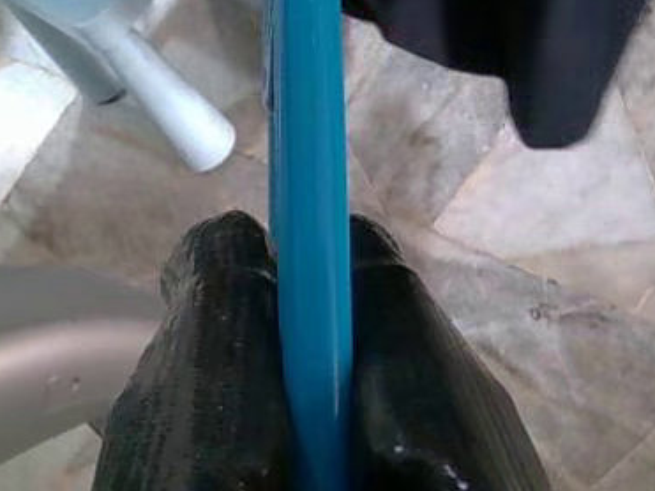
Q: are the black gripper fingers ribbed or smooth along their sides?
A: ribbed
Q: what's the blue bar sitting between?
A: the two black gripper fingers
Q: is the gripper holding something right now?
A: yes, it is
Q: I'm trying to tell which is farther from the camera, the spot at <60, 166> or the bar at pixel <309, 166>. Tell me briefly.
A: I'd go with the spot at <60, 166>.
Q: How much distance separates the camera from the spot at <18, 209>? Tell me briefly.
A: 105.3 centimetres, roughly.
